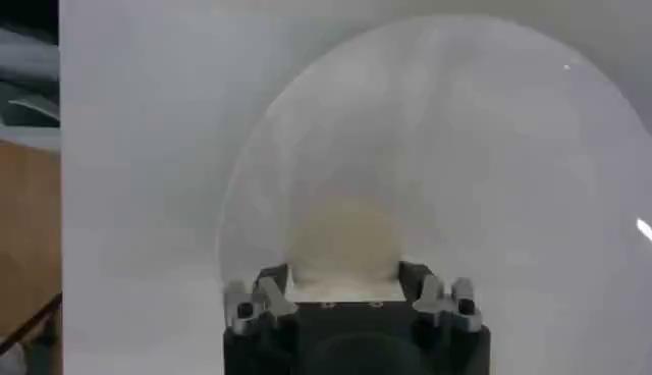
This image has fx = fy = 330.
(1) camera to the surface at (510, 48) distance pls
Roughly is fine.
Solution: 21 cm
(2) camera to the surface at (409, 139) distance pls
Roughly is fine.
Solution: 23 cm
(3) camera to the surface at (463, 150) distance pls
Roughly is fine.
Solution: 23 cm
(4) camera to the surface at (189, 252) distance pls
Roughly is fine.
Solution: 23 cm
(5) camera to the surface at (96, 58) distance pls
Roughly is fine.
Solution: 22 cm
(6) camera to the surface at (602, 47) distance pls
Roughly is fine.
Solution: 24 cm
